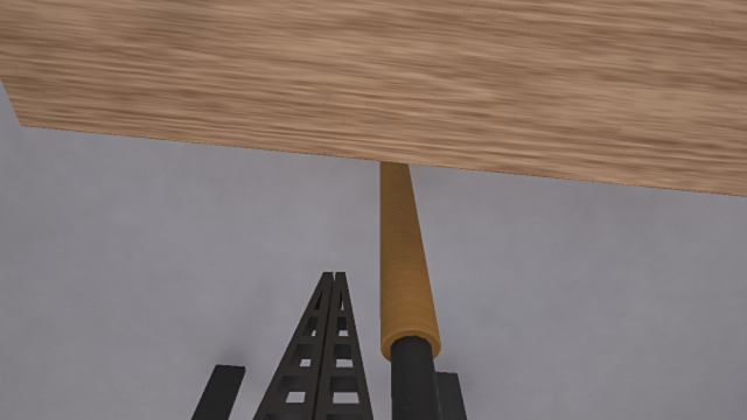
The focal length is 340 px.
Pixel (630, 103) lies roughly 0.364m from the fingertips.
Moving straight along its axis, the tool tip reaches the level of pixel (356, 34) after 0.257m.
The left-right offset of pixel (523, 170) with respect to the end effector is 0.176m to the right.
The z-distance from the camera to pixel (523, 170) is 0.375m.
